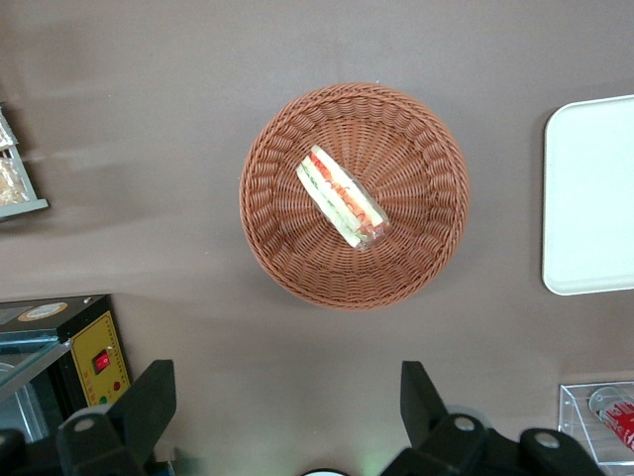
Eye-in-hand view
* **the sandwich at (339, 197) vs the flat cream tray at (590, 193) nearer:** the sandwich
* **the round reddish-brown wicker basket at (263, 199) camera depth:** 52.2 cm
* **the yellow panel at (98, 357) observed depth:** 56.1 cm
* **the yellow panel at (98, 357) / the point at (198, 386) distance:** 16.5 cm
